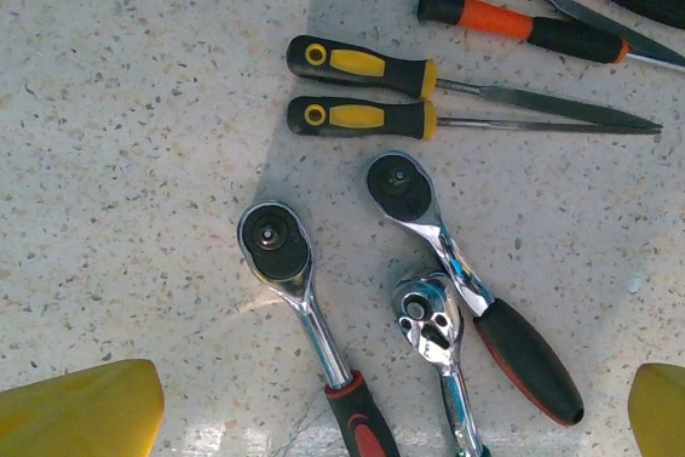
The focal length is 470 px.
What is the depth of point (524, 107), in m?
0.210
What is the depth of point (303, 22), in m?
0.197
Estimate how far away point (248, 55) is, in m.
0.195
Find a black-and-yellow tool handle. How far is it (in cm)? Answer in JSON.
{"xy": [312, 115], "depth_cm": 18.8}
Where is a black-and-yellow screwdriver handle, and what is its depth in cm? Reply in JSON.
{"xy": [329, 61], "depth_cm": 18.6}
